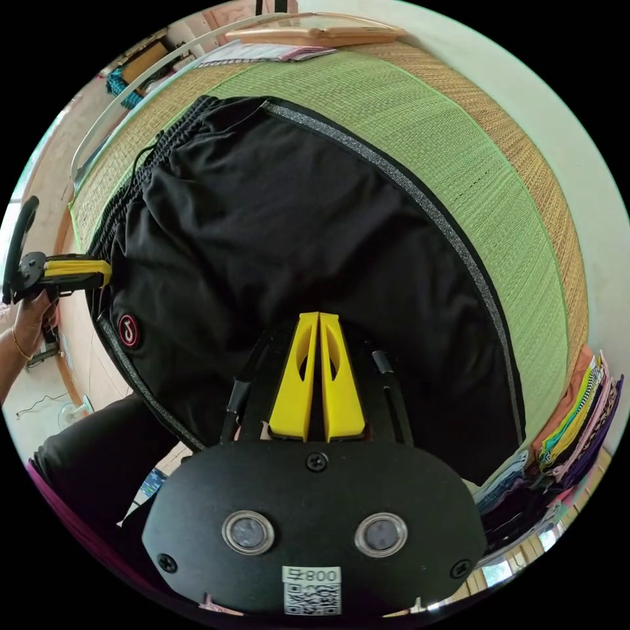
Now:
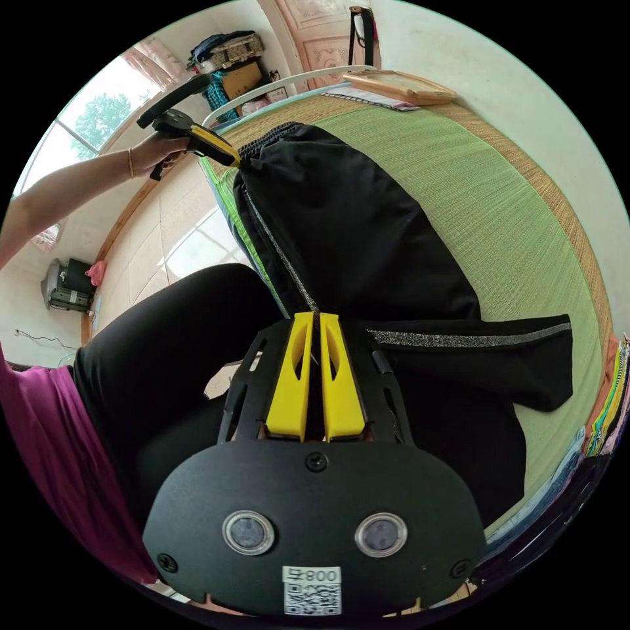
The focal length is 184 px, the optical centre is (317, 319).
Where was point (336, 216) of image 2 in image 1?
[178, 355]
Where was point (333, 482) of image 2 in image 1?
on the gripper
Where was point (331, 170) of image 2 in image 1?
[155, 270]
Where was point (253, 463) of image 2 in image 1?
on the gripper
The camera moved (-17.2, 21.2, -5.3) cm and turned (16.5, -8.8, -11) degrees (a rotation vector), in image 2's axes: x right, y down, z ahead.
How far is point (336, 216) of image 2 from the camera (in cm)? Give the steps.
In image 1: (178, 355)
Lens distortion: too large to triangulate
Depth by eye ≈ 23.8 cm
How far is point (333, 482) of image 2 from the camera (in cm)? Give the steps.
In image 1: it moves with the camera, so can't triangulate
Depth by eye ≈ 3.9 cm
